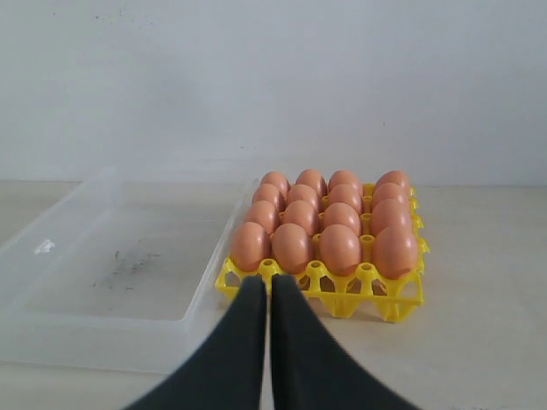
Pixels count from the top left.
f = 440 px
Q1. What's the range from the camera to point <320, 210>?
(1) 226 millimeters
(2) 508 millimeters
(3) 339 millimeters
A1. (2) 508 millimeters

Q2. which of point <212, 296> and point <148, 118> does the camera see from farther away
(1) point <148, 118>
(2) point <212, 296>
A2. (1) point <148, 118>

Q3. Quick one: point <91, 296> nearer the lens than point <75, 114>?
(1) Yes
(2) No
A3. (1) Yes

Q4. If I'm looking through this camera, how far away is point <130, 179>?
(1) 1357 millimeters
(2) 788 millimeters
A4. (2) 788 millimeters

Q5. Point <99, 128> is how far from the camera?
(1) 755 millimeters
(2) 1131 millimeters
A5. (1) 755 millimeters

